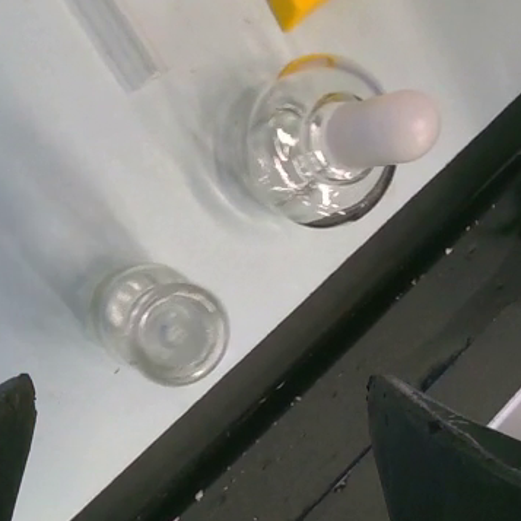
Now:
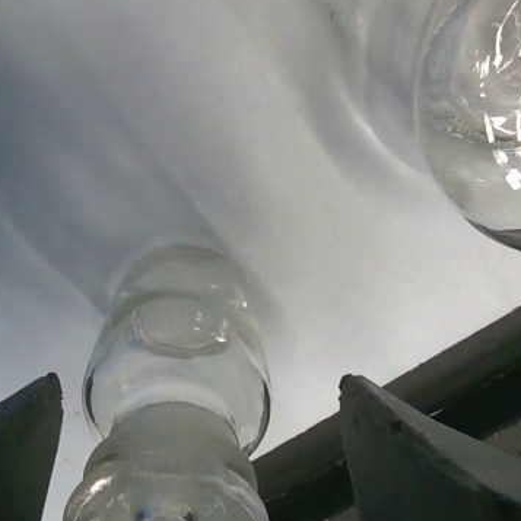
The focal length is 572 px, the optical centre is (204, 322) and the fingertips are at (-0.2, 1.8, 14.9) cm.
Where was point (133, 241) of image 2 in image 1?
[96, 262]
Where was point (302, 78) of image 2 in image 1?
[188, 170]
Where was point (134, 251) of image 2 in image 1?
[99, 268]
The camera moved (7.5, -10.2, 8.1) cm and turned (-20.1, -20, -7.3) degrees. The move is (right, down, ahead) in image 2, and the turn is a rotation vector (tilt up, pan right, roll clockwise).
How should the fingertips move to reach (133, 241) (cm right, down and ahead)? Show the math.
In image 1: (96, 262)
Lens distortion: small
Without the rotation = (96, 262) rotated by (20.1, 20, 7.3) degrees = (322, 39)
Shift in y = 39 - 241 = -202 px
Pixels from centre = 39 - 322 = -283 px
Depth = (focal length * move down - pixels from centre * move ahead) / shift = (572 * (-10.2) - (-283) * 8.1) / (-202) = (-5834.4 - (-2292.3)) / (-202) = -3542.1 / (-202) = 17.5 cm
Right of the camera = (x - centre x) * depth / focal length = (133 - 204) * 17.5 / 572 = -2.2 cm
Down from the camera = (y - centre y) * depth / focal length = (241 - 322) * 17.5 / 572 = -2.5 cm
From the fingertips = (right, down, depth) - fingertips = (-2.2, -2.5, 17.5) - (-0.2, 1.8, 14.9) = (-2.0, -4.3, 2.6) cm
Is that point where the fingertips would close? no
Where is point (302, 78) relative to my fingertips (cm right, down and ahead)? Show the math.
In image 1: (188, 170)
Lens distortion: small
Without the rotation = (188, 170) rotated by (20.1, 20, 7.3) degrees = (454, -86)
Shift in y = -86 - 78 = -164 px
Pixels from centre = -86 - 322 = -408 px
Depth = (focal length * move down - pixels from centre * move ahead) / shift = (572 * (-10.2) - (-408) * 8.1) / (-164) = (-5834.4 - (-3304.8)) / (-164) = -2529.6 / (-164) = 15.4 cm
Right of the camera = (x - centre x) * depth / focal length = (302 - 204) * 15.4 / 572 = 2.6 cm
Down from the camera = (y - centre y) * depth / focal length = (78 - 322) * 15.4 / 572 = -6.6 cm
From the fingertips = (right, down, depth) - fingertips = (2.6, -6.6, 15.4) - (-0.2, 1.8, 14.9) = (2.8, -8.4, 0.5) cm
Is that point where the fingertips would close? no
